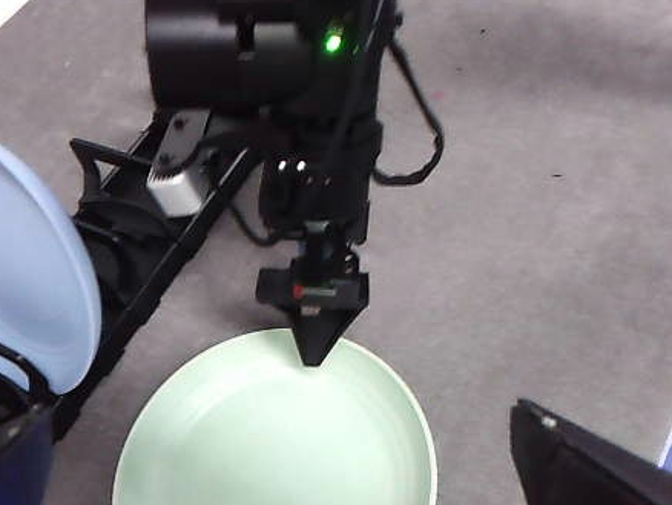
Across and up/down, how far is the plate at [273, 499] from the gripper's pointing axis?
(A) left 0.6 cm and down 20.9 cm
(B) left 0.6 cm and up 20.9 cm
(A) left 0.6 cm and down 20.9 cm
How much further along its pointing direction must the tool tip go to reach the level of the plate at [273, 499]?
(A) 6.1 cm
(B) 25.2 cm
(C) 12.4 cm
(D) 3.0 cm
(B) 25.2 cm
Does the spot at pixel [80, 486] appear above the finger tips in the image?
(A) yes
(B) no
(B) no
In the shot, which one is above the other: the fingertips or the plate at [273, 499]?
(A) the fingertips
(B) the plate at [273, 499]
(A) the fingertips
